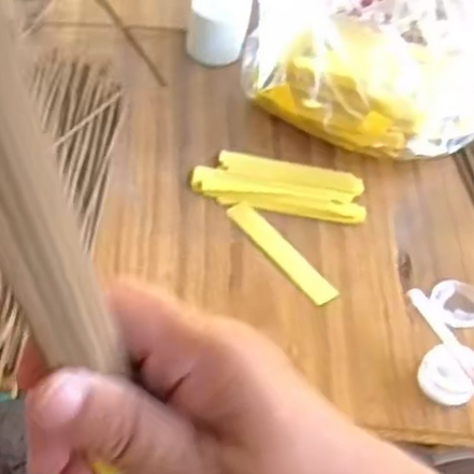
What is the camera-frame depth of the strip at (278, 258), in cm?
60.5
